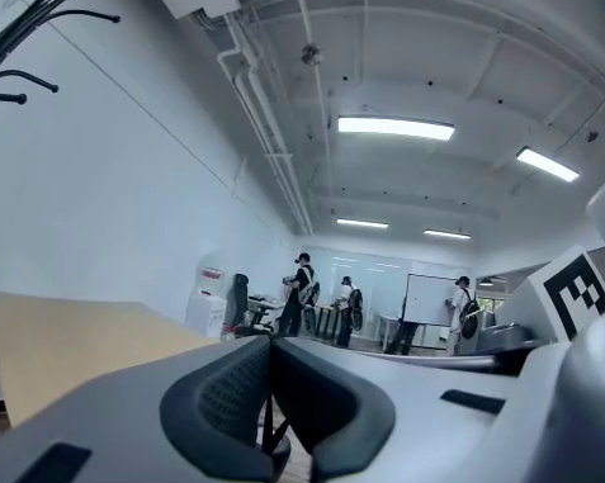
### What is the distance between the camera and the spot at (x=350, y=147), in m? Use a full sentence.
In camera coordinates, the spot at (x=350, y=147) has a depth of 3.738 m.

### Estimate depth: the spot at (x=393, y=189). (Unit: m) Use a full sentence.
Along the camera's viewing axis, the spot at (x=393, y=189) is 4.720 m out.

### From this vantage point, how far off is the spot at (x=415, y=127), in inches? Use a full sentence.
The camera is separated from the spot at (x=415, y=127) by 80.7 in.

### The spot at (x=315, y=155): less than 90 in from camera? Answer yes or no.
no

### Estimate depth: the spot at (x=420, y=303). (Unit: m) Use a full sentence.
The camera is separated from the spot at (x=420, y=303) by 3.068 m.

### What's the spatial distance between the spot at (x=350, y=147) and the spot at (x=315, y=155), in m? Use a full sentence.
The actual distance between the spot at (x=350, y=147) and the spot at (x=315, y=155) is close to 0.846 m.

